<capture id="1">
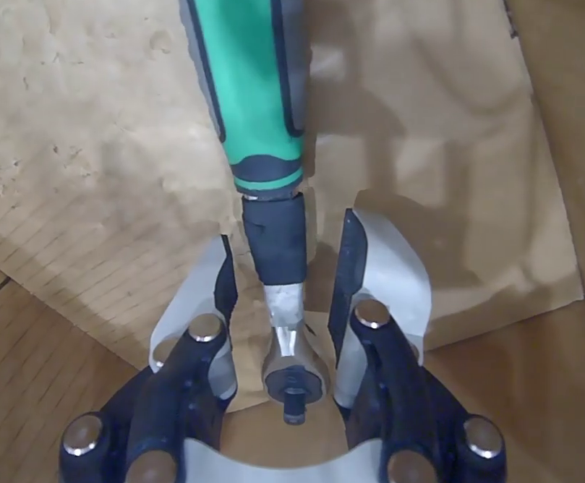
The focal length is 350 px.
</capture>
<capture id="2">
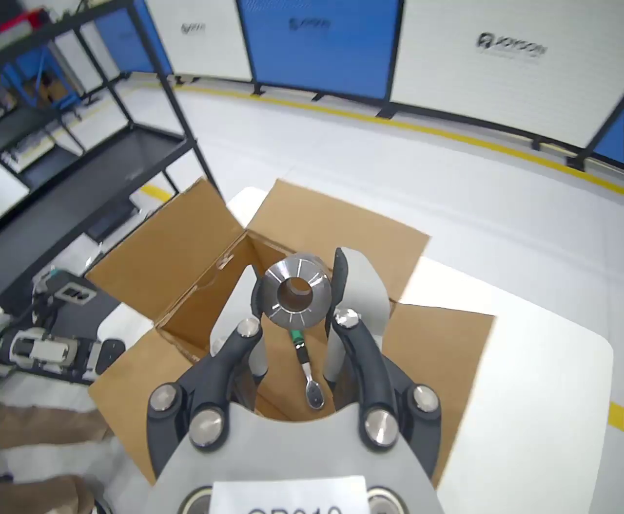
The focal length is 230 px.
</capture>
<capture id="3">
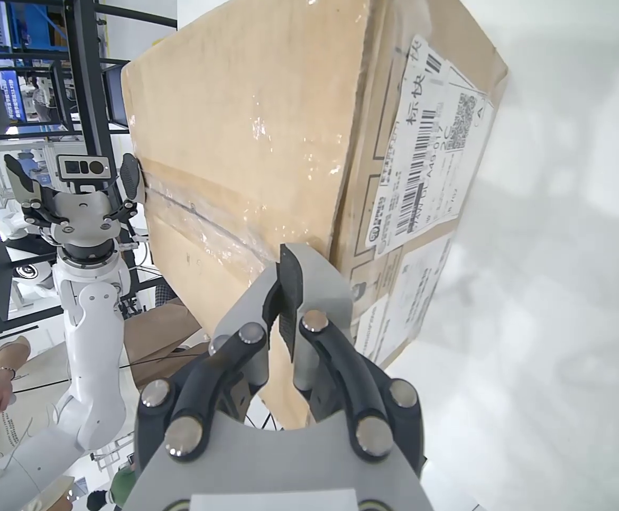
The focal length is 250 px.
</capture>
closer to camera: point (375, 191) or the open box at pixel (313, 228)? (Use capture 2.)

The open box at pixel (313, 228).

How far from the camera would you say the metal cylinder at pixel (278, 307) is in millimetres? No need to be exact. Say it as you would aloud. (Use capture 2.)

One hundred eighteen millimetres.

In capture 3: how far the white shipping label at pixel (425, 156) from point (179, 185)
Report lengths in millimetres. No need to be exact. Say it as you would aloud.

One hundred seventy-nine millimetres.

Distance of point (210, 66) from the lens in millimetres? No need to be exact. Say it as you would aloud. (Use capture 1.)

Eighty-four millimetres.

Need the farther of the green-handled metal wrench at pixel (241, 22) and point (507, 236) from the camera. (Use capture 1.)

Point (507, 236).

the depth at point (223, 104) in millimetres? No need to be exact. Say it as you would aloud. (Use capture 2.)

Two thousand five hundred thirty-seven millimetres.

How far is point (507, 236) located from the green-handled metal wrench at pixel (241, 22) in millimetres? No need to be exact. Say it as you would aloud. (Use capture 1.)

One hundred forty-five millimetres.

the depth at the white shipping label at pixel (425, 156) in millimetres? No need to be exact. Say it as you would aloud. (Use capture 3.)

One hundred twenty-eight millimetres.

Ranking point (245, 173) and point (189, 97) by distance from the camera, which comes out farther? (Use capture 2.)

Point (189, 97).

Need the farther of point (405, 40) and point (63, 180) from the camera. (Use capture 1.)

Point (63, 180).

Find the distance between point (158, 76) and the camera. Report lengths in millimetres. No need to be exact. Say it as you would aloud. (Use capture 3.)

One hundred seventy-six millimetres.

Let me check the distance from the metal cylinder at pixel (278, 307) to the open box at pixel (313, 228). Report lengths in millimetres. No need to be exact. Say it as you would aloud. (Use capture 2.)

Three hundred fifteen millimetres.

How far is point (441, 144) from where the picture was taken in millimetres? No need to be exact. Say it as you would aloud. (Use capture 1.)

One hundred thirty-one millimetres.

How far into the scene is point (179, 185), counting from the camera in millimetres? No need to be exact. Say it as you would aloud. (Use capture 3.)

Two hundred millimetres.

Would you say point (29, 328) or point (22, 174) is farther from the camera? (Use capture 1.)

Point (29, 328).

